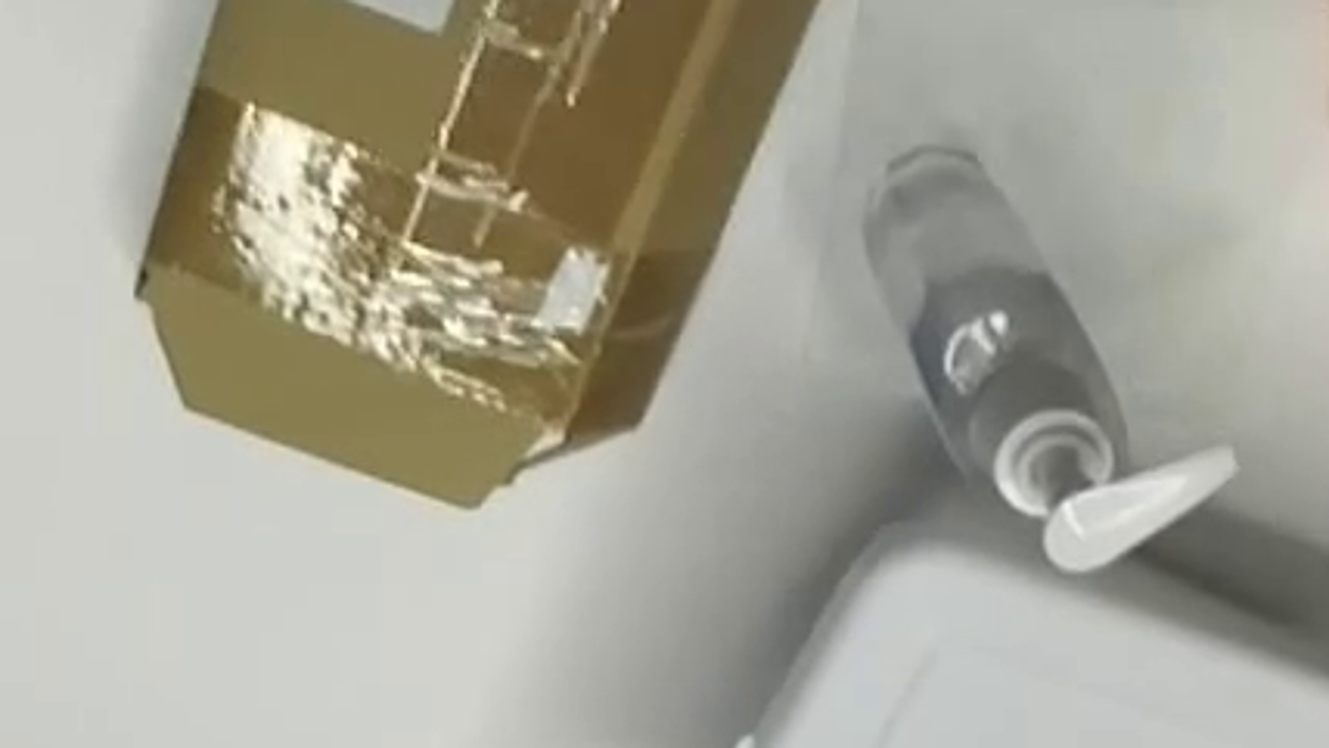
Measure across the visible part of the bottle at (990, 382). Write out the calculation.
True span ≈ 4.0 cm
Edges: (941, 426), (1072, 312)
Span in the image = √((1072 - 941)² + (426 - 312)²) = 174 px
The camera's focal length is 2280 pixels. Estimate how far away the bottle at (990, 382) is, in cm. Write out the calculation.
Depth = focal length · true span / span in the image = 2280 · 4.0 / 174 = 52.4 cm
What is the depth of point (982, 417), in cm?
52.4
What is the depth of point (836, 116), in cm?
61.8
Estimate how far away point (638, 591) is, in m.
0.688
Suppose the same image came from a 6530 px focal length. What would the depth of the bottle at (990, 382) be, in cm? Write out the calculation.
Depth = focal length · true span / span in the image = 6530 · 4.0 / 174 = 150.1 cm
